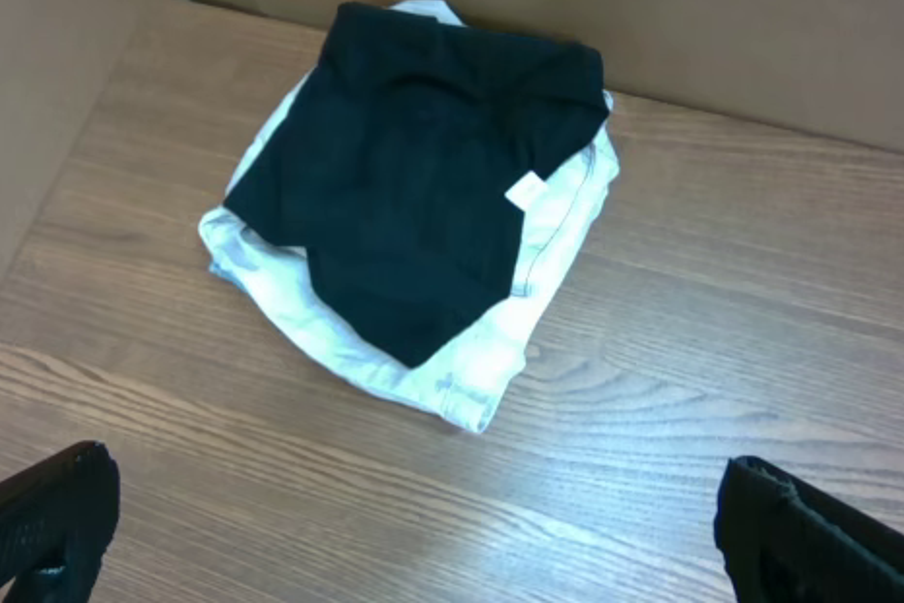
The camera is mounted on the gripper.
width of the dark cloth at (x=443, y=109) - 7.8 in
